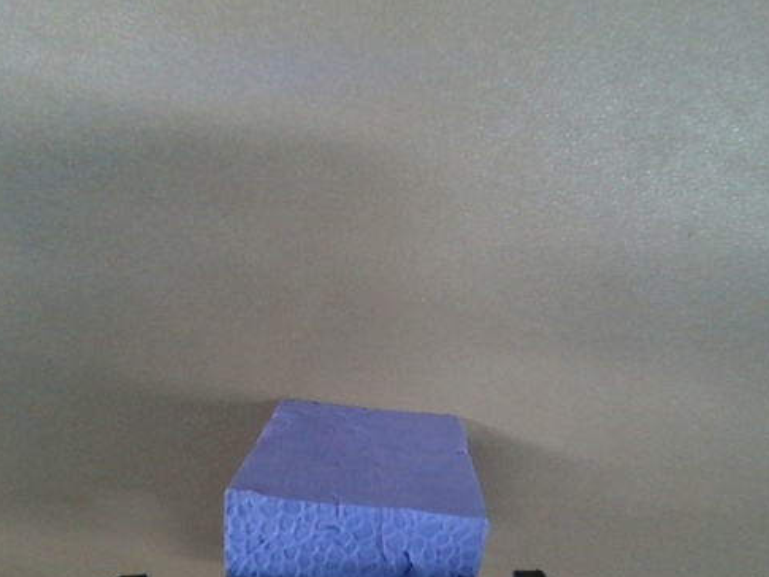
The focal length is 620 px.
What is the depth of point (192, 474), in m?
0.20
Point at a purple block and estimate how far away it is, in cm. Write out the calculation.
Position in the image: (355, 528)
Opposite edges: (225, 541), (478, 569)
Apparent span = sqrt((478 - 225)^2 + (569 - 541)^2) = 255 px
Real span ≈ 5.7 cm
Distance = focal length * real span / apparent span = 620 * 5.7 / 255 = 13.9 cm
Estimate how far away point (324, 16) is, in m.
0.16
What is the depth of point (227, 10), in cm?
16.2
